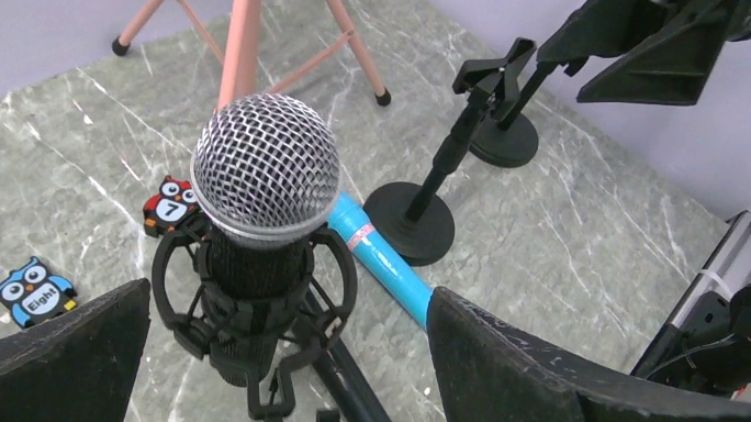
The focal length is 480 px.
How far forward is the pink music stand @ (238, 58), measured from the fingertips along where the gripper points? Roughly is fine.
About 0.29 m, forward only.
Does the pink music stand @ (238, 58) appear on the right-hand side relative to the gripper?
No
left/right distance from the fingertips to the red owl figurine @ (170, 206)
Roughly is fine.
It's 0.14 m to the left.
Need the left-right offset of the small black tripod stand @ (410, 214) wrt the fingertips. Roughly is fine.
Something like 0.12 m to the right.
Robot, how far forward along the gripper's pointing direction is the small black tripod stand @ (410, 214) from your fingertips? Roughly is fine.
0.28 m or so.
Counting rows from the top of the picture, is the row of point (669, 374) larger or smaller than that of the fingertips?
The row number is larger for point (669, 374).
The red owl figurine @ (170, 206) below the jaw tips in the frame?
No.
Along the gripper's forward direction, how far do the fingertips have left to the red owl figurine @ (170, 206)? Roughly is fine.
Roughly 0.26 m ahead of the tips.
